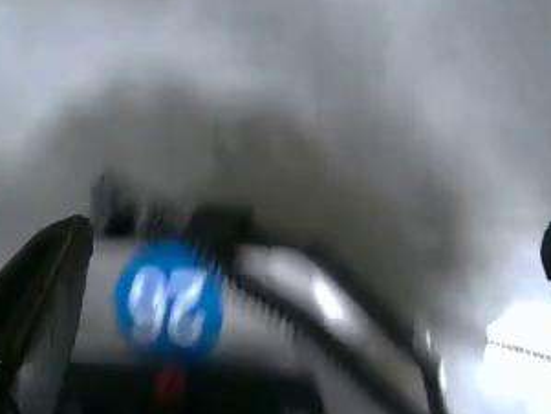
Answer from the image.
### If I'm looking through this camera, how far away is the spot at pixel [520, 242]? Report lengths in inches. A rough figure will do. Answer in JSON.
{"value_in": 26}

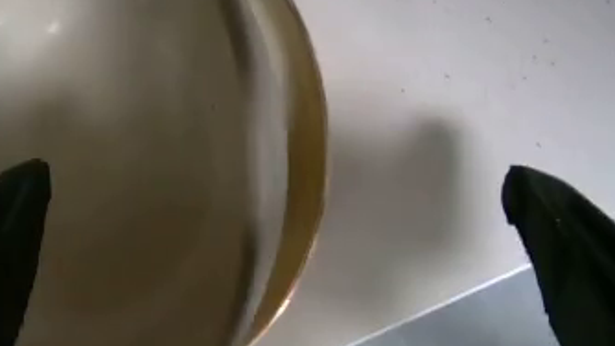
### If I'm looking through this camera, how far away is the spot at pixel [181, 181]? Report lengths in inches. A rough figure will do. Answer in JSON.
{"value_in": 6}

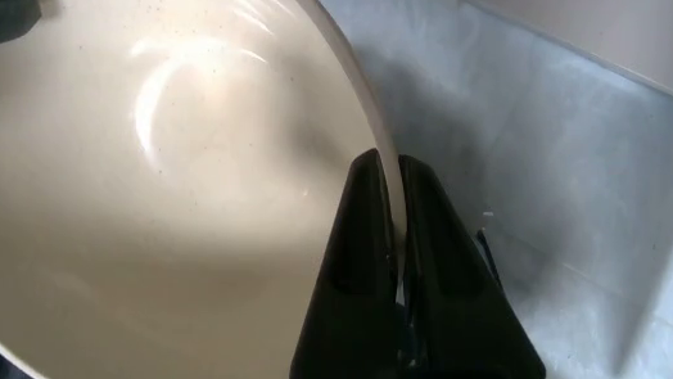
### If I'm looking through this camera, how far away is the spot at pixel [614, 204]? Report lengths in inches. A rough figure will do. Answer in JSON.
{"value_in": 22}

